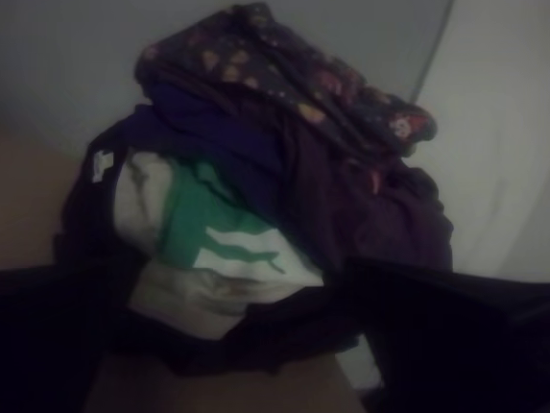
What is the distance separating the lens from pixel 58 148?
0.567 meters

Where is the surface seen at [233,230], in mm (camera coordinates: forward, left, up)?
(222, 28, -17)

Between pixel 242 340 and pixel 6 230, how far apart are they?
0.853 feet

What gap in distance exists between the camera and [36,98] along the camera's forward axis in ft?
1.658

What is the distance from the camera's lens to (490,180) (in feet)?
3.246

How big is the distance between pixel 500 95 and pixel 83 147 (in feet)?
3.872

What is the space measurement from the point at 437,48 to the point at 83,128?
86.2cm

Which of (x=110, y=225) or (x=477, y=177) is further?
(x=477, y=177)

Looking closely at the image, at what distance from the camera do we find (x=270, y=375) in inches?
10.99

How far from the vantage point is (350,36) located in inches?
25.44

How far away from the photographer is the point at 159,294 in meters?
0.195

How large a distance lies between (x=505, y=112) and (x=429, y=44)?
431 mm

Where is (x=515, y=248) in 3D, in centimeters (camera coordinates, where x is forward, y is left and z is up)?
(122.2, -112.2, -21.5)

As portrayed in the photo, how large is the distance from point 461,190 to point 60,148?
1127mm

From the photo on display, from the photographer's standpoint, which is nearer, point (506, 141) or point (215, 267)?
point (215, 267)

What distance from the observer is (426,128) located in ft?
0.855

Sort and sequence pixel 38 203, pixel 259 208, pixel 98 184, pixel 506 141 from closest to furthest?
pixel 259 208, pixel 98 184, pixel 38 203, pixel 506 141

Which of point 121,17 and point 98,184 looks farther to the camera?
point 121,17

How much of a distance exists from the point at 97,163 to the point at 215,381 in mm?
225

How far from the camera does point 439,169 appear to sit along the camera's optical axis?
2.914 feet

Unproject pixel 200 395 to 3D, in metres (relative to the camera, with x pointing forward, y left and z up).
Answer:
(0.224, 0.055, -0.150)

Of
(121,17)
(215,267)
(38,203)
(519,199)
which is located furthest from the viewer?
(519,199)

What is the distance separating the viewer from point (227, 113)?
22.2 centimetres
